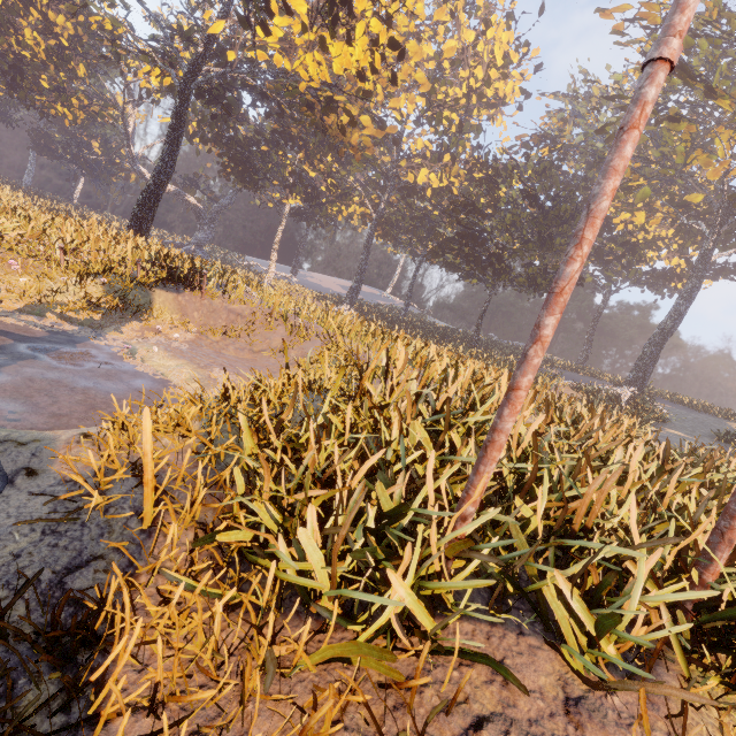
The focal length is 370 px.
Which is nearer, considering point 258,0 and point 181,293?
point 181,293

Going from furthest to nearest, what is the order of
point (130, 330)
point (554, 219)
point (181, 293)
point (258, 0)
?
point (554, 219), point (258, 0), point (181, 293), point (130, 330)

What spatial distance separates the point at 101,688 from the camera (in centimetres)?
204

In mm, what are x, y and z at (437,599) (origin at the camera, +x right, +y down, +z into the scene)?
(563, 1877, 2980)

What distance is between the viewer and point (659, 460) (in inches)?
277

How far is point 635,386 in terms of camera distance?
30.1 m

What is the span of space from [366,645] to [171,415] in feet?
11.7

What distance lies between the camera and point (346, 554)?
3.17 meters

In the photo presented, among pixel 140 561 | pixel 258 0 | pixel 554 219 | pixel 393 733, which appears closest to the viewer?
pixel 393 733

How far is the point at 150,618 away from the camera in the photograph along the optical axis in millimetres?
2586

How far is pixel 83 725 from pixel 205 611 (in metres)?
0.93

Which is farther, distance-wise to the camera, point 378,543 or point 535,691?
point 378,543

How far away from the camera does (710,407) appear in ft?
109

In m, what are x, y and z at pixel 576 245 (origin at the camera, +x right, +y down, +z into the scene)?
(1.57, -0.92, 2.77)

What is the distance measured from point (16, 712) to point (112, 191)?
7848 cm

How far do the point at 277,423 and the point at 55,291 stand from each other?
1008cm

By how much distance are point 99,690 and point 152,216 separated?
84.3 ft

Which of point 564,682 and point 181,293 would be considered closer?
point 564,682

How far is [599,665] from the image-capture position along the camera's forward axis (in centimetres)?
278

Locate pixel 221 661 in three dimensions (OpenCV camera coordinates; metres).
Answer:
(-0.94, 1.89, 2.37)

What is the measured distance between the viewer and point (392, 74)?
18000 mm

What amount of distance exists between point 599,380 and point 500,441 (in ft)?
143

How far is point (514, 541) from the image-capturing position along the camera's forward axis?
294 centimetres
